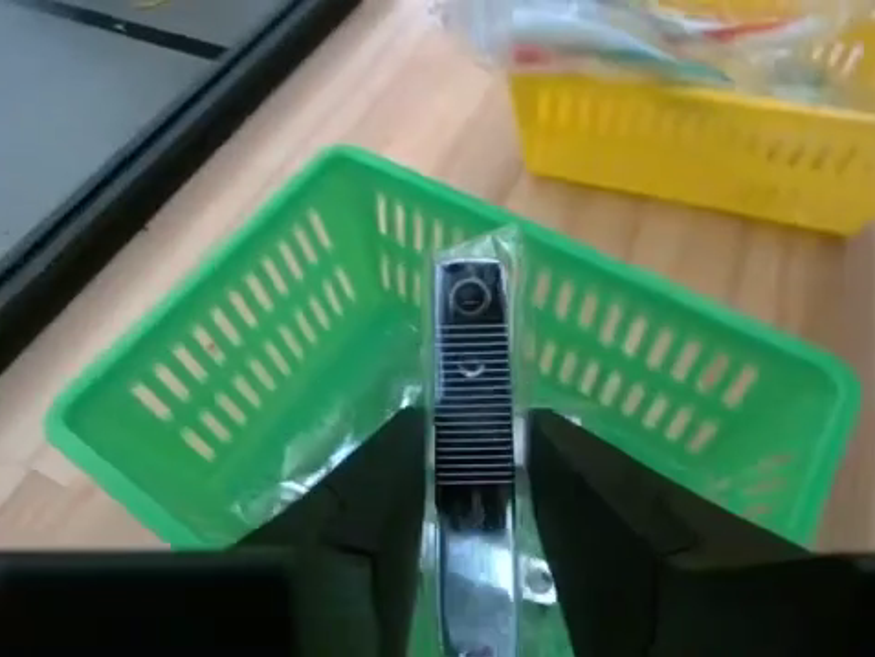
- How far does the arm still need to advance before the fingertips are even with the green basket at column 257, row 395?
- Still 7.0 centimetres.
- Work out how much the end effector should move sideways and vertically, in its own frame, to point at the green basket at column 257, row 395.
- Move the gripper 6.2 centimetres left and 2.5 centimetres down.
